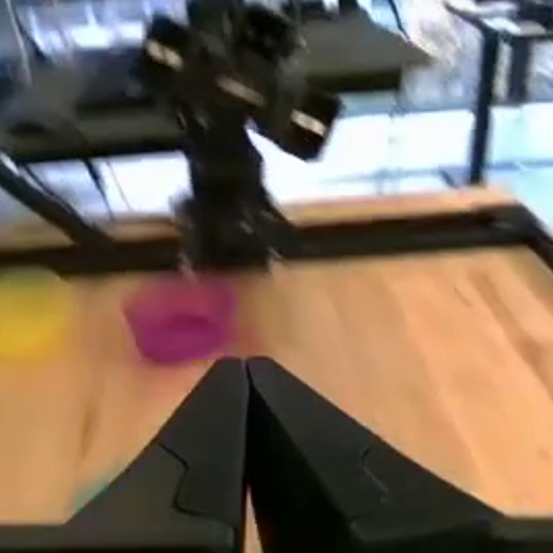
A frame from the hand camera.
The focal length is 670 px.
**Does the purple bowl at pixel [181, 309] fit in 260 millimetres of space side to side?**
Yep

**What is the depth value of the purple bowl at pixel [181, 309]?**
It's roughly 724 millimetres from the lens.

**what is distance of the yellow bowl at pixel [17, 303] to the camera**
Roughly 766 millimetres from the viewpoint.

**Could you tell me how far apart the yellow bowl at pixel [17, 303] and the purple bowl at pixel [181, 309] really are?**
It comes to 194 millimetres.

